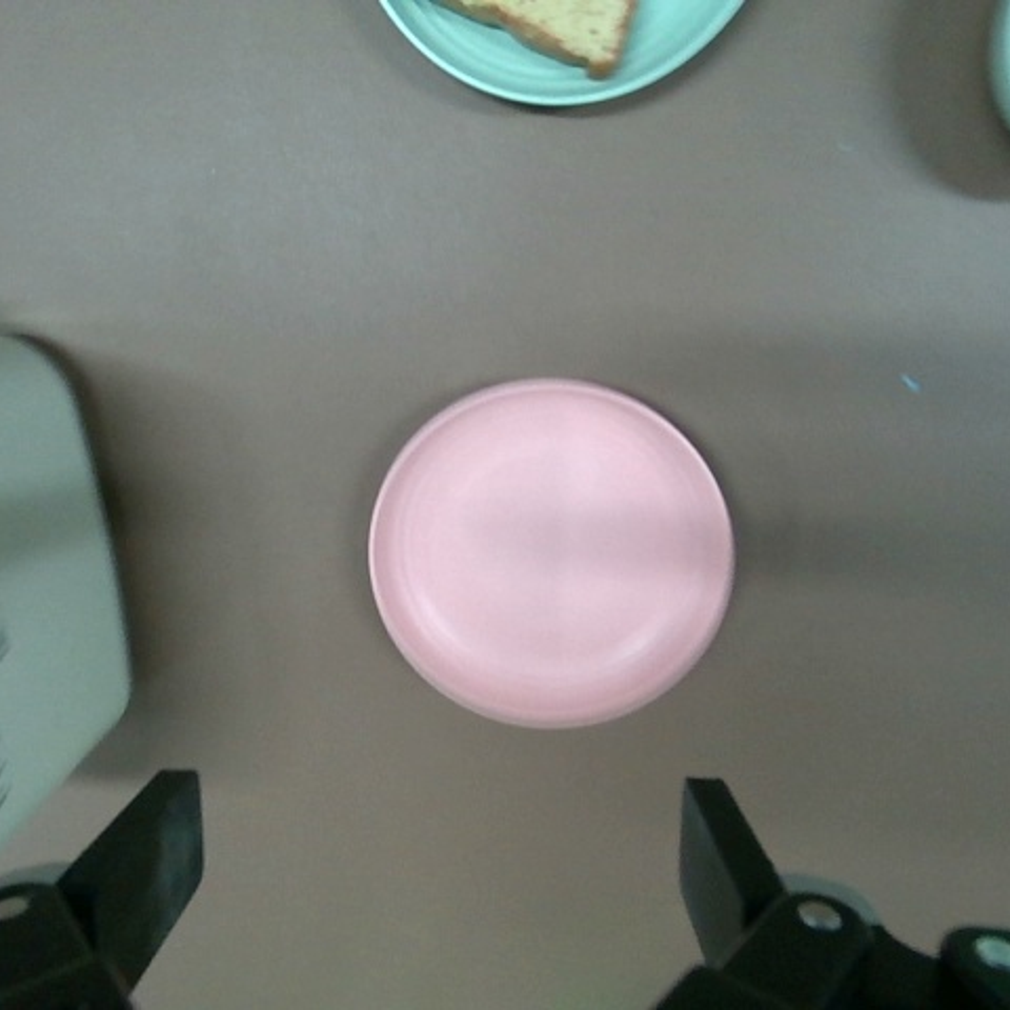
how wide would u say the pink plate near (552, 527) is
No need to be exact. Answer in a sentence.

Edge to edge, the pink plate near (552, 527) spans 20 centimetres.

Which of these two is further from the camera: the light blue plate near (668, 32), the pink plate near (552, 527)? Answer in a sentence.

For the light blue plate near (668, 32) versus the pink plate near (552, 527), the deeper object is the pink plate.

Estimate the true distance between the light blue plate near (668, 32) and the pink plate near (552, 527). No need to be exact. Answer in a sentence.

In the real scene, the light blue plate near (668, 32) and the pink plate near (552, 527) are separated by 25 centimetres, point to point.

